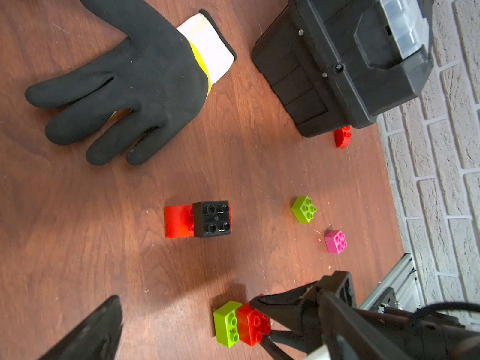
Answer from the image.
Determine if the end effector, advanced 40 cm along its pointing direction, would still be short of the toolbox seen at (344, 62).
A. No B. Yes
A. No
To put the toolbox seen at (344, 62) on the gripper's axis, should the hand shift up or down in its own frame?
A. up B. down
A. up
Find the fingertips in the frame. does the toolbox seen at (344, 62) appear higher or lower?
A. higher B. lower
A. higher
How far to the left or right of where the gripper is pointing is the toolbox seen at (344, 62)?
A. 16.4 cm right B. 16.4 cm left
A. 16.4 cm right
